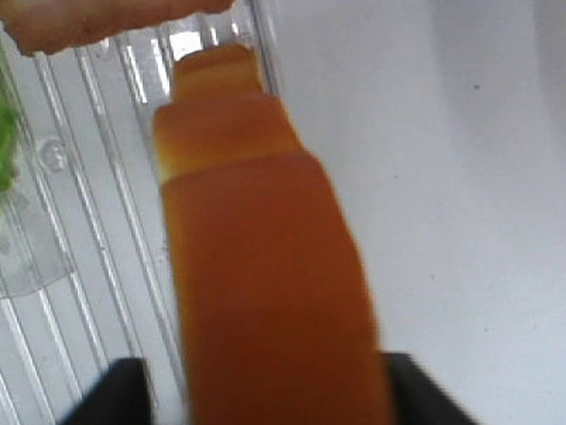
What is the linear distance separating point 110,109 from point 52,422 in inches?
4.02

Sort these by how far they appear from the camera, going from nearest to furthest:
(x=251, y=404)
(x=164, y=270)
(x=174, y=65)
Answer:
(x=251, y=404), (x=174, y=65), (x=164, y=270)

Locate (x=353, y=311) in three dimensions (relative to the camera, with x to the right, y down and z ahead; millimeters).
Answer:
(8, 11, 77)

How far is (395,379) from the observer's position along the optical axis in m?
0.10

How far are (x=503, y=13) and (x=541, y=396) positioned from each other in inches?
4.55

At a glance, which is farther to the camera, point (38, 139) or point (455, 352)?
point (455, 352)

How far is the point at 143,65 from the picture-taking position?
0.616ft

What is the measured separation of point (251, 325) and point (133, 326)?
0.14 m

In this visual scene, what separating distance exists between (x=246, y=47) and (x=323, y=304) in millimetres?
121

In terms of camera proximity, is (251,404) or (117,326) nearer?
(251,404)

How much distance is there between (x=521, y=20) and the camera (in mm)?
187

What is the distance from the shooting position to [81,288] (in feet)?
0.68

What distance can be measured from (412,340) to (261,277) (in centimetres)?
14.6

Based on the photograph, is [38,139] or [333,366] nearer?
[333,366]

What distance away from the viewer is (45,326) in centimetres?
21.0

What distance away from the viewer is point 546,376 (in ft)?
0.71

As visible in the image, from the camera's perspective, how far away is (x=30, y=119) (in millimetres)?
192

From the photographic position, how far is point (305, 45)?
18.7 centimetres

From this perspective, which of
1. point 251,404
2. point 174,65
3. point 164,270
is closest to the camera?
point 251,404

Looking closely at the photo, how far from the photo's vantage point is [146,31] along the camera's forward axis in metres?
0.18

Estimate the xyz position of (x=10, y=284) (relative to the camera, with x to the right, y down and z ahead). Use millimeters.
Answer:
(-82, 22, 206)

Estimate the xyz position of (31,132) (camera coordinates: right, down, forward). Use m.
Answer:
(-0.070, -0.022, 0.193)
